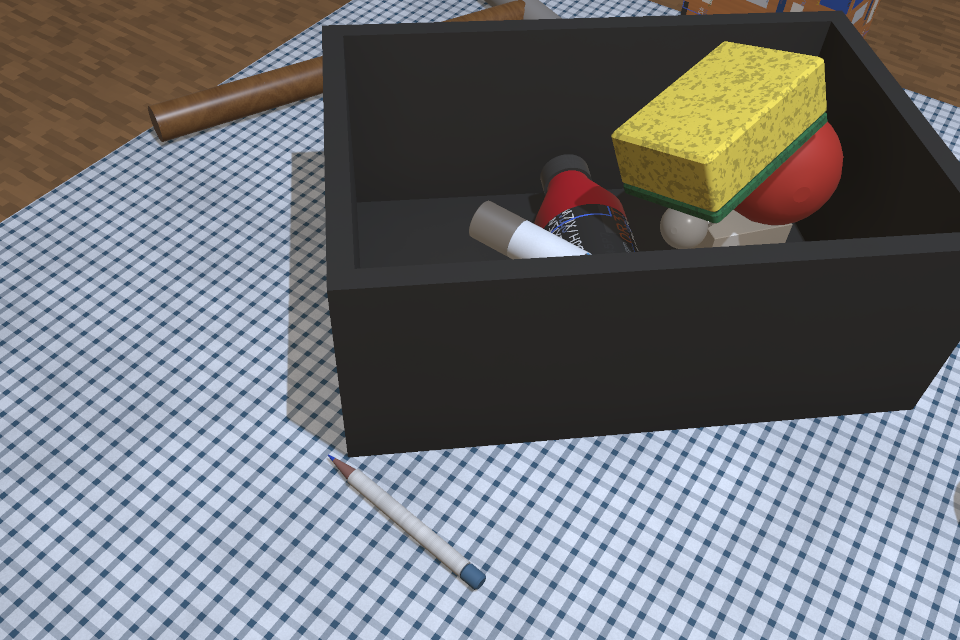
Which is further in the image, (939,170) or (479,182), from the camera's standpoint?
(479,182)

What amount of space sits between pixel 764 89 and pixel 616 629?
0.26 meters

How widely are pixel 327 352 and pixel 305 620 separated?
15.1cm

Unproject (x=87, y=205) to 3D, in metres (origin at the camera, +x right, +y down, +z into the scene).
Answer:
(-0.246, -0.072, 0.553)

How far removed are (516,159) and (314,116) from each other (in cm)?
16.4

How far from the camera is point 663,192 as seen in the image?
43.2 cm

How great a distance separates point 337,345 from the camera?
374 mm

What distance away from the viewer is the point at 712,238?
50.0 cm

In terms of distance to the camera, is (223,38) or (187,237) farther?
(223,38)

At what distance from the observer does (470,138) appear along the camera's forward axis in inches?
21.06

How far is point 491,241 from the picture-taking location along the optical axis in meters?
0.45

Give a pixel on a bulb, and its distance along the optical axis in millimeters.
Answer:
[683,229], 469 millimeters

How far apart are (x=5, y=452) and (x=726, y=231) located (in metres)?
0.40

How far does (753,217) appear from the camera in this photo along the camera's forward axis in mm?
487

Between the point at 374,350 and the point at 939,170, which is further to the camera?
the point at 939,170

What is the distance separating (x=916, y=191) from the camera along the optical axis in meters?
0.44

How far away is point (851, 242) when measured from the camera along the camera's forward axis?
14.97 inches

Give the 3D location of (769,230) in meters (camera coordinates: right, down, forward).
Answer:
(0.166, -0.051, 0.507)
